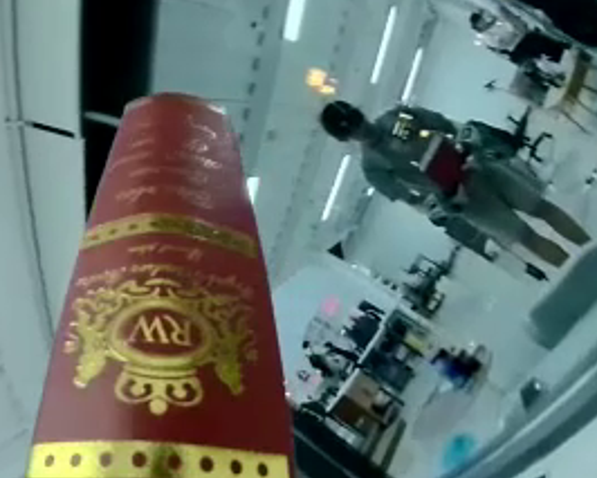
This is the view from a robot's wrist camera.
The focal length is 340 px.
**Question:** Estimate the real-world distance between the spot at pixel (x=259, y=54) and the spot at pixel (x=95, y=126). I need it in m. Leave out the unit.
**Answer:** 2.50

**Question:** Estimate the real-world distance between the spot at pixel (x=209, y=97) and the spot at pixel (x=212, y=81). I need it in m. Leave out the unit.
**Answer:** 0.13

**Question:** Estimate the real-world distance between the spot at pixel (x=61, y=216) and the spot at pixel (x=270, y=79). I need it in m. Leave out the unit.
**Answer:** 2.59

